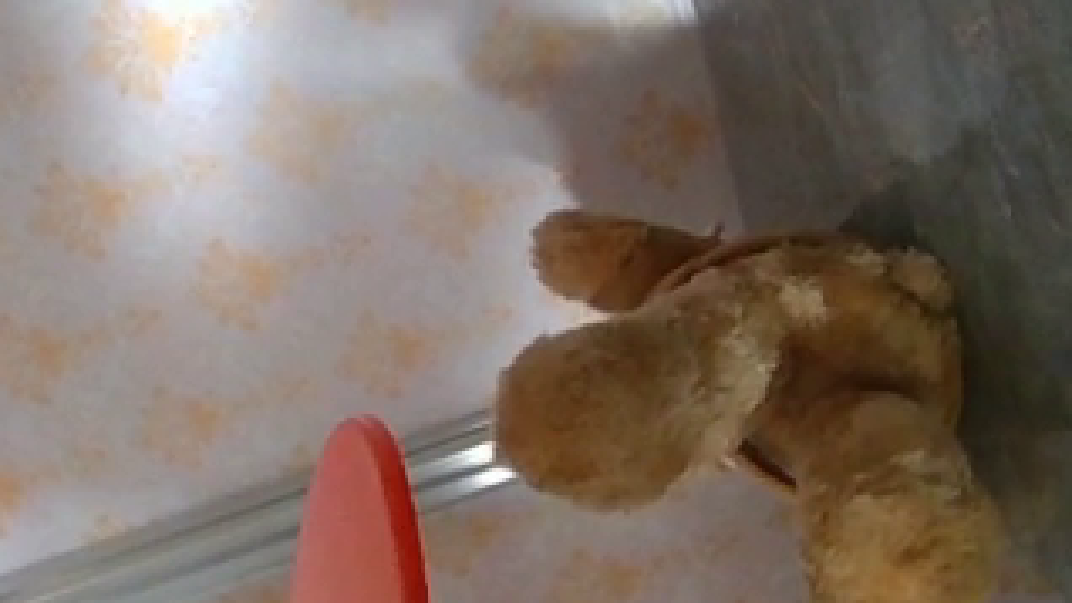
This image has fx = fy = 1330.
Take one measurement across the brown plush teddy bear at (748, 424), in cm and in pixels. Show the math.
Actual size: about 14.7 cm
Edges: (506, 368), (972, 477)
Apparent size = sqrt((972 - 506)^2 + (477 - 368)^2) = 479 px
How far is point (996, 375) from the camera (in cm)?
47.1
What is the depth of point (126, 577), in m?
0.765
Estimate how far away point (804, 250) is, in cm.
49.4
